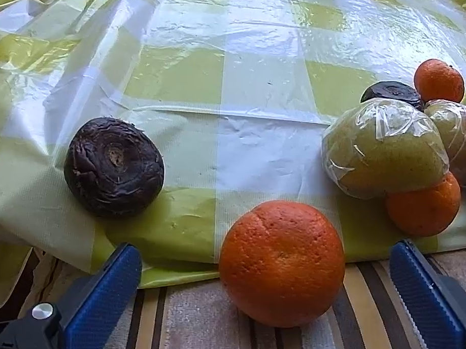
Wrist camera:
Prompt: If the photo were rotated 180 degrees, would the orange seen at (280, 267) be to the left or right of the dark wrinkled fruit seen at (114, 167)?
Response: left

Prompt: In this photo, which edge of the orange seen at (280, 267) faces toward the dark wrinkled fruit seen at (114, 167): right or left?
Response: left

